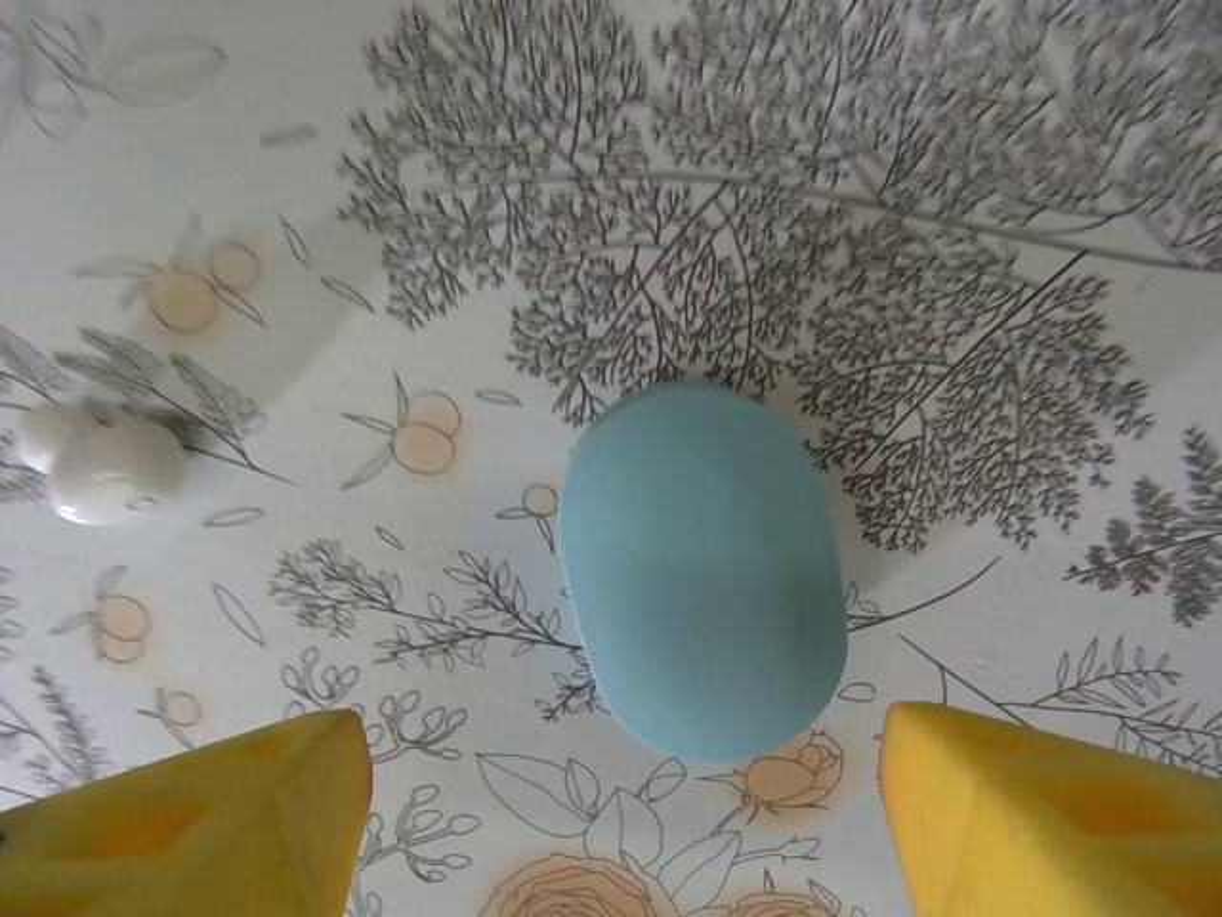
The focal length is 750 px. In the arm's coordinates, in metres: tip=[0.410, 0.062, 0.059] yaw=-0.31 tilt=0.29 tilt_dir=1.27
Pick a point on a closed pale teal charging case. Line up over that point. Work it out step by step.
Closed pale teal charging case: at (703, 568)
Going straight down, the gripper lands at: (624, 671)
Error right in the picture ≈ 0.011 m
Error up in the picture ≈ 0.017 m
Picture right, in the arm's axes = (cos(yaw), sin(yaw)) = (cos(-0.31), sin(-0.31)) = (0.952, -0.305)
Picture up, in the arm's axes = (-sin(yaw), cos(yaw)) = (0.305, 0.952)
Move = error right · picture right + error up · picture up = 0.011 · (0.952, -0.305) + 0.017 · (0.305, 0.952) = (0.016, 0.013) m
Goal = tip + move = (0.410, 0.062) + (0.016, 0.013) = (0.426, 0.075) m
Length of the move = √(0.016² + 0.013²) = 0.021 m
Lined up before the move (within 0.02 m)? 0.021 ≥ 0.02, so no
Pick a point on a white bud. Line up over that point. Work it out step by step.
White bud: at (102, 459)
Going straight down, the gripper lands at: (624, 671)
Error right in the picture ≈ -0.084 m
Error up in the picture ≈ 0.033 m
Picture right, in the arm's axes = (cos(yaw), sin(yaw)) = (cos(-0.31), sin(-0.31)) = (0.952, -0.305)
Picture up, in the arm's axes = (-sin(yaw), cos(yaw)) = (0.305, 0.952)
Move = error right · picture right + error up · picture up = -0.084 · (0.952, -0.305) + 0.033 · (0.305, 0.952) = (-0.070, 0.057) m
Goal = tip + move = (0.410, 0.062) + (-0.070, 0.057) = (0.340, 0.119) m
Length of the move = √((-0.070)² + 0.057²) = 0.090 m
Lined up before the move (within 0.02 m)? 0.090 ≥ 0.02, so no
